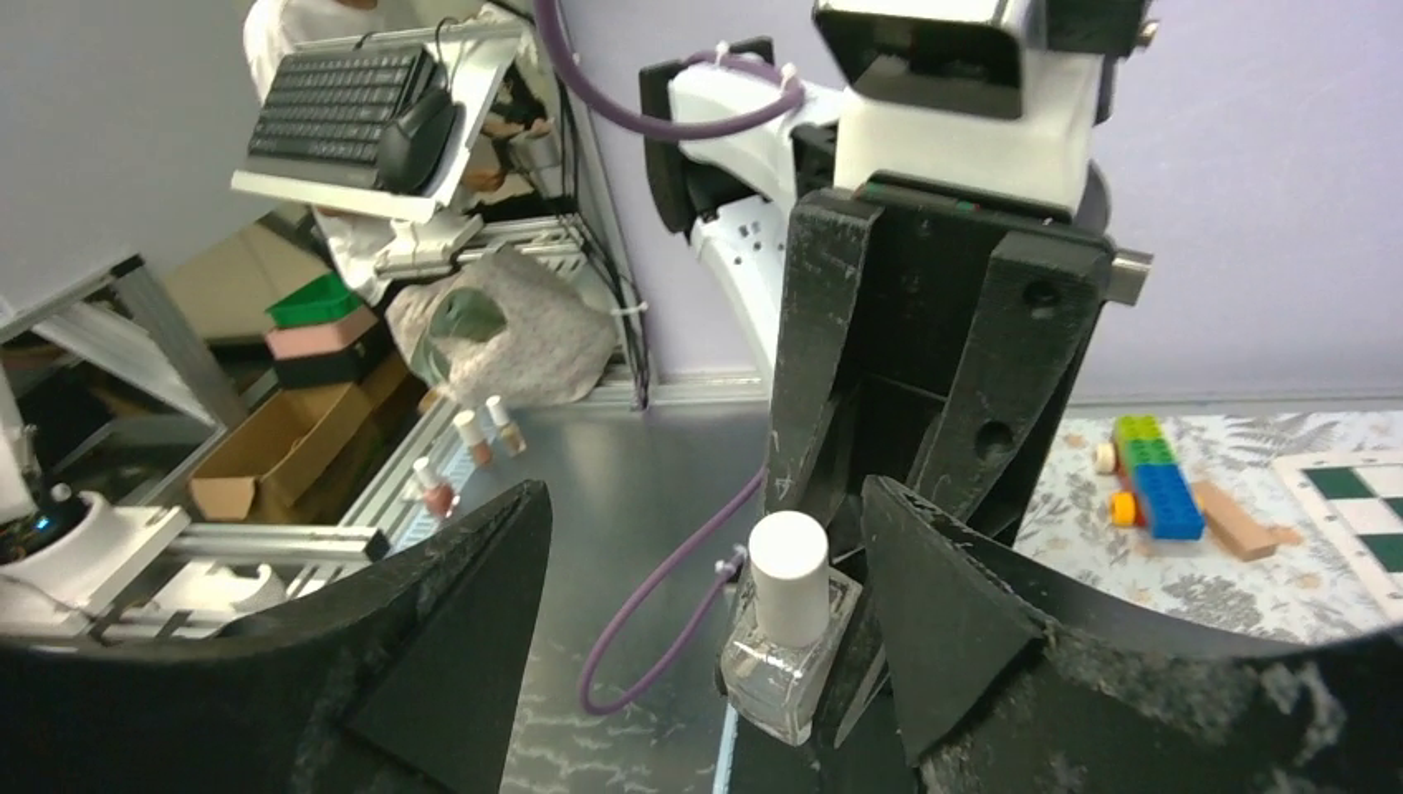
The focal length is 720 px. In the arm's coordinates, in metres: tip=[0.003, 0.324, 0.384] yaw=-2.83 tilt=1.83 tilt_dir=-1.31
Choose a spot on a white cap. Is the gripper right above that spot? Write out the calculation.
White cap: pixel (786, 536)
Where the gripper would land: (735, 610)
Gap right in the picture ≈ 0.015 m
Gap up in the picture ≈ -0.011 m (measured parallel to the ground, though from here the point appears above the landing spot)
Picture right, in the arm's axes = (cos(yaw), sin(yaw)) = (cos(-2.83), sin(-2.83)) = (-0.952, -0.307)
Picture up, in the arm's axes = (-sin(yaw), cos(yaw)) = (0.307, -0.952)
Move = gap right × picture right + gap up × picture up = 0.015 × (-0.952, -0.307) + (-0.011) × (0.307, -0.952) = (-0.018, 0.006) m
Goal = tip + move = (0.003, 0.324) + (-0.018, 0.006) = (-0.015, 0.330) m
Distance to move = √((-0.018)² + 0.006²) = 0.019 m
Lined up (within 0.02 m)? 0.019 < 0.02, so yes
